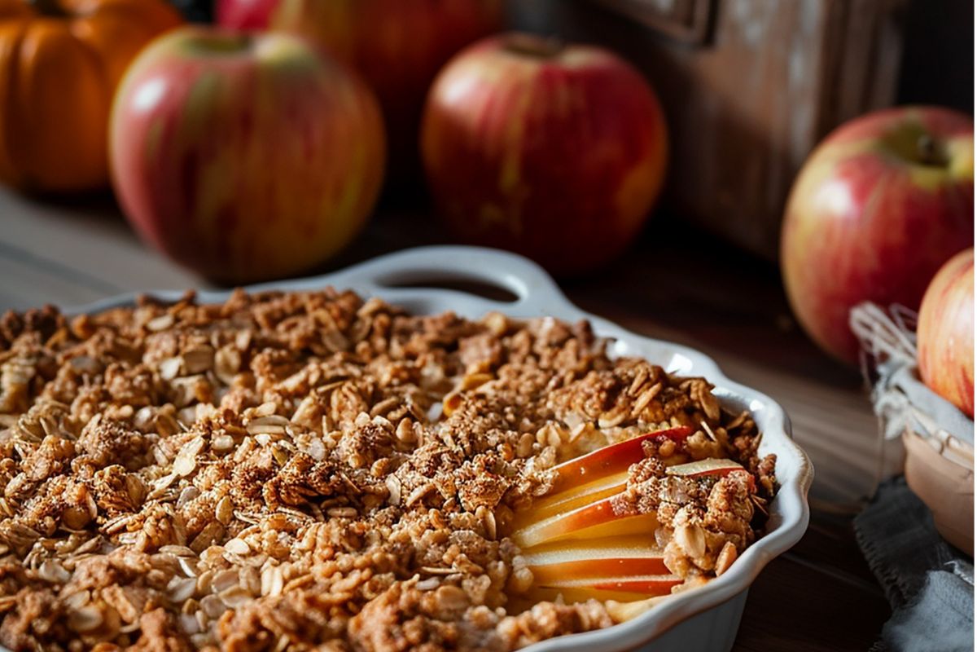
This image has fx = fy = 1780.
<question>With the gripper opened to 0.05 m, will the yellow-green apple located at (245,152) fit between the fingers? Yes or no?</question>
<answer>No</answer>
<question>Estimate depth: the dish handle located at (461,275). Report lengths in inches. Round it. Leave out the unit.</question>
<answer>19</answer>
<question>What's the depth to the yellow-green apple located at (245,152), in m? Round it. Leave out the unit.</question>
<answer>0.51</answer>
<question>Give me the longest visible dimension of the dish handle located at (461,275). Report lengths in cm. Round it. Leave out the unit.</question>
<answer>7</answer>
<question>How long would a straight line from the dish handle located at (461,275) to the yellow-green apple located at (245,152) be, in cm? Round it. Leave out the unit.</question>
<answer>7</answer>
